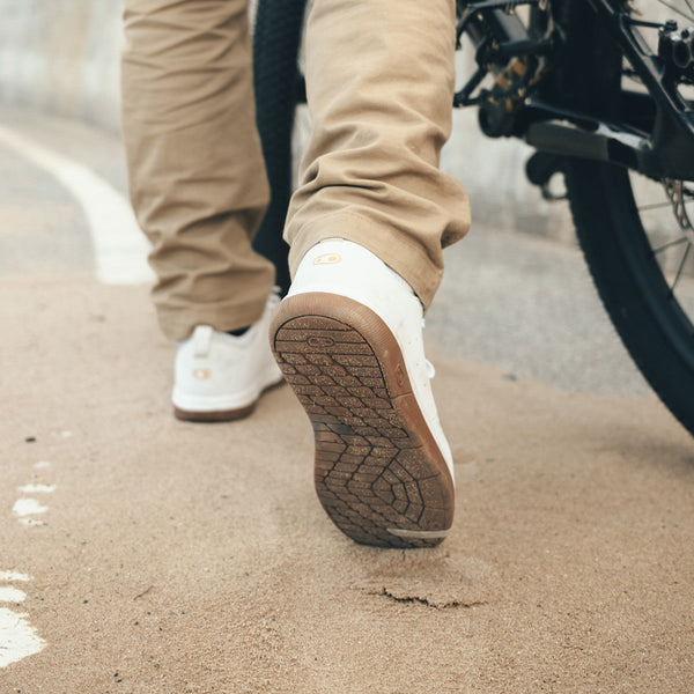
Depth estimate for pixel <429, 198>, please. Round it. The camera is 1.08 m from pixel <429, 198>.
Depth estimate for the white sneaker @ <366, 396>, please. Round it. The camera is 1.03 m from the white sneaker @ <366, 396>.
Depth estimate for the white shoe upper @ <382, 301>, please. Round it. The camera is 1.02 m from the white shoe upper @ <382, 301>.
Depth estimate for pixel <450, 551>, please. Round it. The camera is 1.21 m from pixel <450, 551>.
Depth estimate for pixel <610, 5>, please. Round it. The camera is 1.31 m from pixel <610, 5>.
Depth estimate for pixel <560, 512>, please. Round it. The camera is 1.30 m from pixel <560, 512>.
